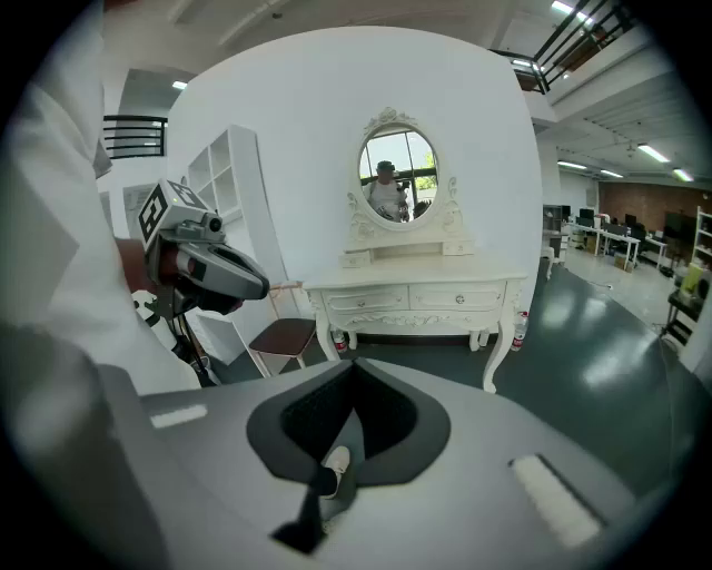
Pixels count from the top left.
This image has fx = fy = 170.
Q: Now determine: the table near <412, 298> or the surface at <312, 351>, which is farther from the camera? Answer in a sentence.
A: Depth comparison of the table near <412, 298> and the surface at <312, 351>: the farther is the surface at <312, 351>.
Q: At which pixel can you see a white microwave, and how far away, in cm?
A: I can't see the white microwave here.
